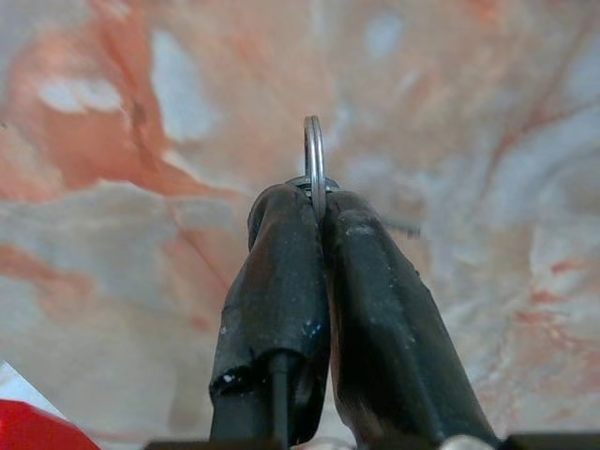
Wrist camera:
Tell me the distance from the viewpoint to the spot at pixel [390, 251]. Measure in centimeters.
6.6 cm
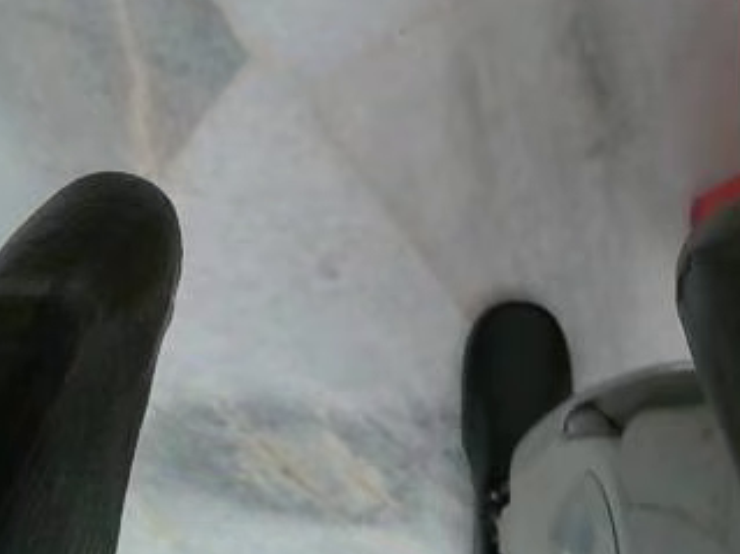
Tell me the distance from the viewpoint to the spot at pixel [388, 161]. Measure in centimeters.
62.9 cm
